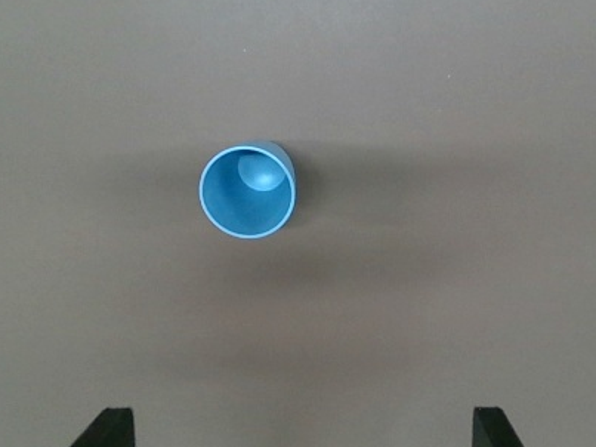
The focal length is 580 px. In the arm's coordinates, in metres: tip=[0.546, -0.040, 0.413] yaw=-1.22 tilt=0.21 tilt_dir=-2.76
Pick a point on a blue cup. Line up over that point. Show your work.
Blue cup: pixel (249, 193)
Spot straight below the gripper: (327, 142)
Offset right in the picture: about -0.077 m
Offset up in the picture: about -0.044 m
Picture right, in the arm's axes = (cos(yaw), sin(yaw)) = (cos(-1.22), sin(-1.22)) = (0.344, -0.939)
Picture up, in the arm's axes = (-sin(yaw), cos(yaw)) = (0.939, 0.344)
Move = offset right * picture right + offset up * picture up = -0.077 * (0.344, -0.939) + (-0.044) * (0.939, 0.344) = (-0.068, 0.057) m
Target = tip + move = (0.546, -0.040) + (-0.068, 0.057) = (0.478, 0.017) m
Distance to move = sqrt((-0.068)^2 + 0.057^2) = 0.089 m
Lined up already (within 0.02 m)? 0.089 >= 0.02, so no
